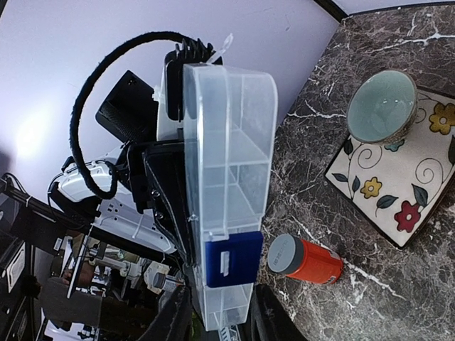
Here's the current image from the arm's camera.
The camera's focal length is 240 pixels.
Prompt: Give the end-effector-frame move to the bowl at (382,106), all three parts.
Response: right 9.4 inches / up 1.8 inches / forward 9.8 inches

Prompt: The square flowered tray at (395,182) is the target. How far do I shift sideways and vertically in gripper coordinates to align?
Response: right 9.3 inches / down 1.8 inches

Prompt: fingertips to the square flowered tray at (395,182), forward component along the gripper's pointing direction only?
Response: about 7.0 inches

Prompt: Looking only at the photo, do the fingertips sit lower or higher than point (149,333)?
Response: higher

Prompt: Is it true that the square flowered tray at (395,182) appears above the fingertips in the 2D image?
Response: yes

